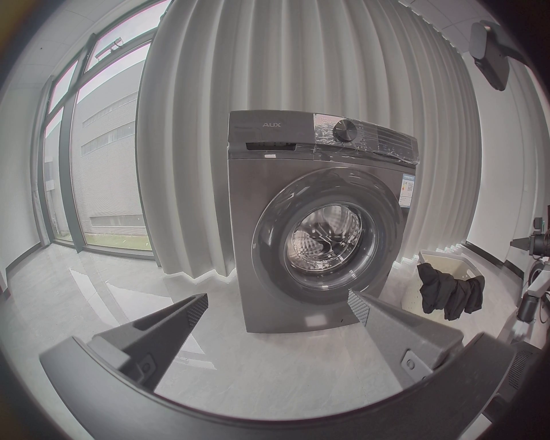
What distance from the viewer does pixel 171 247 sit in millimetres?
872

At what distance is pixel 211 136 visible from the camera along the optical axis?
2.150 ft

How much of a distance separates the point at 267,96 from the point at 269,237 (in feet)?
2.475

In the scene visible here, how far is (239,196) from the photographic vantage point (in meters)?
0.377

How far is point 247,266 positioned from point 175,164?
665 millimetres

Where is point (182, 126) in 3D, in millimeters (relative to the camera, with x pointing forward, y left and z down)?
(633, 495, -497)

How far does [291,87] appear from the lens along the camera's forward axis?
630 millimetres

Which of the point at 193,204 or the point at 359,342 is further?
the point at 193,204

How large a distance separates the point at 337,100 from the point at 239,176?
80.3cm

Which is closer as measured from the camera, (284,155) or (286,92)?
(284,155)

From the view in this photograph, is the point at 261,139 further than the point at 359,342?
No

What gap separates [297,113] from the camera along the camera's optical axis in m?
0.316

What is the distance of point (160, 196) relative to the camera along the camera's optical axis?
2.490 feet

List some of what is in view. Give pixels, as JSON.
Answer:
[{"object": "window", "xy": [108, 149]}]

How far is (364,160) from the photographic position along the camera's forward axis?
1.135 ft

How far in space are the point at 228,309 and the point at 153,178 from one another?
0.865 meters

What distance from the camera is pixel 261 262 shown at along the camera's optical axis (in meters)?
0.401

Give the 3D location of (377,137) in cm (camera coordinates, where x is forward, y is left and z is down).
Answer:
(32.8, -28.4, -22.9)
